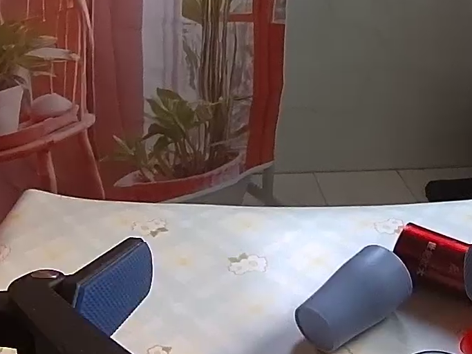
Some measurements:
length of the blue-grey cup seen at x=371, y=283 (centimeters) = 12
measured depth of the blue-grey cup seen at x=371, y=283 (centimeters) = 46
